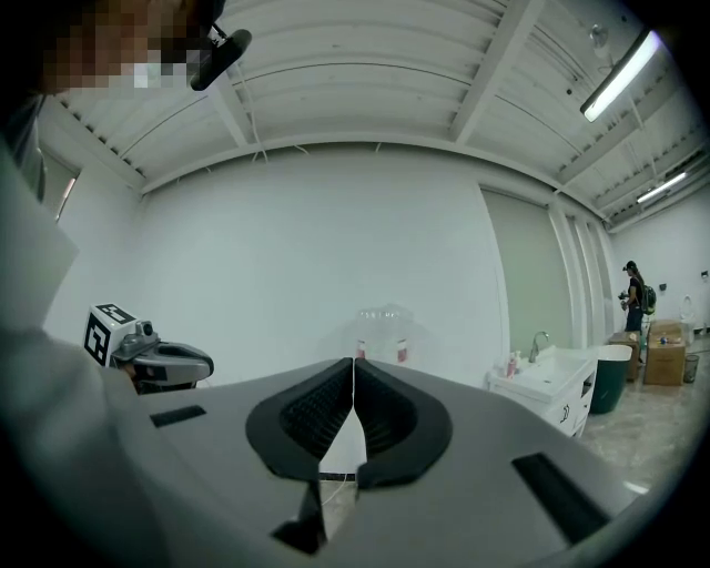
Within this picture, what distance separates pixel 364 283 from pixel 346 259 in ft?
0.649

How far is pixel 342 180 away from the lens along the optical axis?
1218 millimetres

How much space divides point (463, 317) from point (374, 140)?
1563mm

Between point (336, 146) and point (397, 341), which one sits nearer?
point (397, 341)

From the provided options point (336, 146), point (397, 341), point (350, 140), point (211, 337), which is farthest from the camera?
point (336, 146)

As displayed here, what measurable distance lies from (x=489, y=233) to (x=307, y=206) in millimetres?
1478

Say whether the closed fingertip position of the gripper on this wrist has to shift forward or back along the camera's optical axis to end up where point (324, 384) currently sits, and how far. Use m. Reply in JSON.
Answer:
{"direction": "back", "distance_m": 0.039}

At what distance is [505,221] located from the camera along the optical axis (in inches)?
54.19

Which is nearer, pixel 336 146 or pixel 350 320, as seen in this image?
pixel 350 320

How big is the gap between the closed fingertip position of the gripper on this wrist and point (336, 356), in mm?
961

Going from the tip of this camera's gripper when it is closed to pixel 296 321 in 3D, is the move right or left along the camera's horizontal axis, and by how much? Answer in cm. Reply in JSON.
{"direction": "left", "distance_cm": 37.3}

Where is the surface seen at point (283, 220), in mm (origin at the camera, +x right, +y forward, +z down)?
(-544, 1141, -442)

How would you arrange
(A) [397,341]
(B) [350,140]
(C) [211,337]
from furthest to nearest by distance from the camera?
(B) [350,140], (C) [211,337], (A) [397,341]

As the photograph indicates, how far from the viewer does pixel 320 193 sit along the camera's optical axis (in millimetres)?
1190

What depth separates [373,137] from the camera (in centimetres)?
114.7

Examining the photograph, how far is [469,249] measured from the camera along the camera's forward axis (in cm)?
112.6

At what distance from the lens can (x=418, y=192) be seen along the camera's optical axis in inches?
47.69

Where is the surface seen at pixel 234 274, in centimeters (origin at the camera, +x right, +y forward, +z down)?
(-88.5, 105.6, -4.1)

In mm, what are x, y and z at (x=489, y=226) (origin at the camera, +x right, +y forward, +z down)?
(1123, 1175, -453)

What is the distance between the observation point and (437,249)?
43.95 inches

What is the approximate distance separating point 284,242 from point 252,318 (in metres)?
0.567

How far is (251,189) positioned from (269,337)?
122.8 centimetres

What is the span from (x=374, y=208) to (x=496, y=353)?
4.638ft

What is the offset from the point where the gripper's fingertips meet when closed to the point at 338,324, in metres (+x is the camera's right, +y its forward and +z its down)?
(-0.106, 0.899, 0.218)

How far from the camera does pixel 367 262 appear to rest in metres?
1.085

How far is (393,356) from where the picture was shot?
69.4 cm

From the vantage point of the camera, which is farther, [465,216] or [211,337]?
[465,216]
